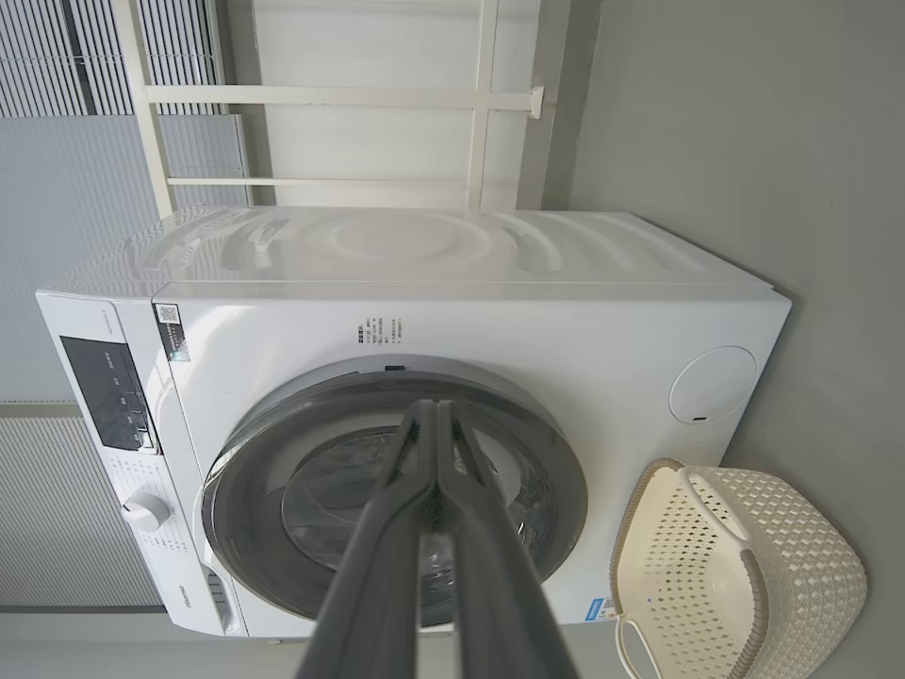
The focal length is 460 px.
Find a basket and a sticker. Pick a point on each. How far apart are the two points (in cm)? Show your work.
Basket: pixel (759, 623), depth ~ 36.6 cm
Sticker: pixel (378, 331), depth ~ 46.7 cm
Offset in the image plane ~ 40.0 cm
Depth offset = 46.7 - 36.6 = 10.1 cm
Total distance = sqrt(offset in the image plane**2 + depth offset**2) = sqrt(40.0**2 + 10.1**2) = 41.3 cm
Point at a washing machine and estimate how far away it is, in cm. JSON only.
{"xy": [265, 323], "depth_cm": 45.7}
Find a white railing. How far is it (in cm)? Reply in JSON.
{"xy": [479, 100], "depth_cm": 106.7}
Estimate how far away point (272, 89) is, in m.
1.033
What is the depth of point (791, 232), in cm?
50.1
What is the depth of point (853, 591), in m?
0.387
